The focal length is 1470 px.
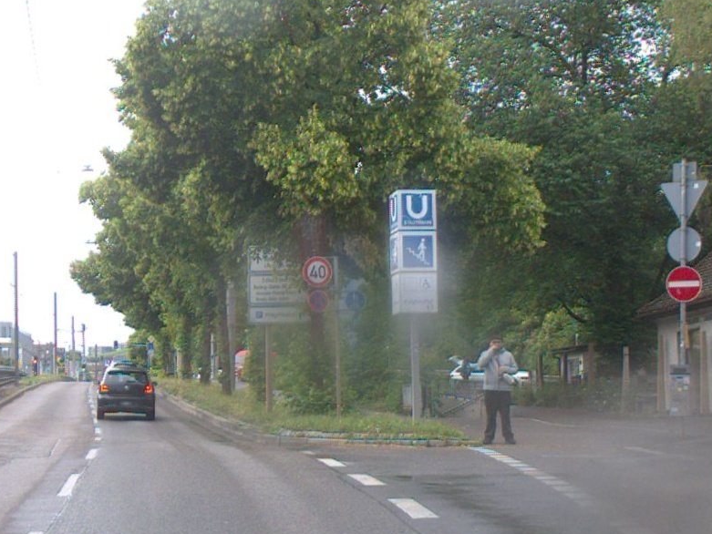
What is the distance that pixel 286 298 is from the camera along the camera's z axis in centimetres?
3808

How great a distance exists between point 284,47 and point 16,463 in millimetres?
12964

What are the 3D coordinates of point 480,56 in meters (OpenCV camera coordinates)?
(3.99, -6.50, 48.62)

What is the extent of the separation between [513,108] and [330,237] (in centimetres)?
1665

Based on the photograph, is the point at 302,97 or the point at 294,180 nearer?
the point at 294,180

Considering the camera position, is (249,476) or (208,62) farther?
(208,62)

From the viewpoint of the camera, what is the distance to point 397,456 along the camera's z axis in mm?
20710

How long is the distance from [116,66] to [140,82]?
97 centimetres

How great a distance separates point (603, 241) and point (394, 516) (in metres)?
38.4

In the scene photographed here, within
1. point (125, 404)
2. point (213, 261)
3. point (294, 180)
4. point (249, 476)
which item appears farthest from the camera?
point (213, 261)

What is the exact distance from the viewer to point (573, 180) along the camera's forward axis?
44969 millimetres

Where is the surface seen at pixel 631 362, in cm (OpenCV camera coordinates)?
(953, 317, 5203)

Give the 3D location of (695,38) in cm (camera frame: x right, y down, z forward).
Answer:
(687, -441, 3095)

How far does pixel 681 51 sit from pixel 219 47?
10252 mm

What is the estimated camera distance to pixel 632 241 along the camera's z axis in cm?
4780

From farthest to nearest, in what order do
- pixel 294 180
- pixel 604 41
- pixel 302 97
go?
pixel 604 41
pixel 302 97
pixel 294 180

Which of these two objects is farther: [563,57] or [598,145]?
[563,57]

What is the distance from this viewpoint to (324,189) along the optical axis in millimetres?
29621

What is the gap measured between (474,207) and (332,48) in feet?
14.5

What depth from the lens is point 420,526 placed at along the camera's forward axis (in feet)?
42.3

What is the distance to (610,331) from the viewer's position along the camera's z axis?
169 feet

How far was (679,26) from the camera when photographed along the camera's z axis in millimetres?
33902

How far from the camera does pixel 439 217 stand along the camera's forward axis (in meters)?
33.5
